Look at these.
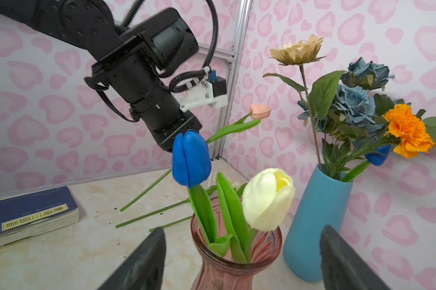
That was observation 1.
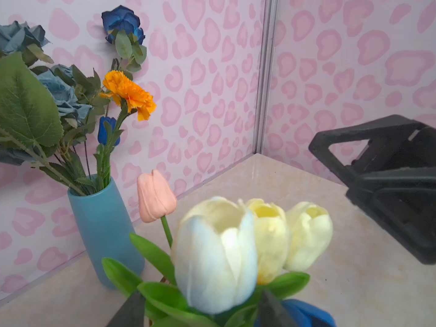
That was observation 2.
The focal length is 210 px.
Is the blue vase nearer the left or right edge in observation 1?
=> right
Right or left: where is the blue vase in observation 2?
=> left
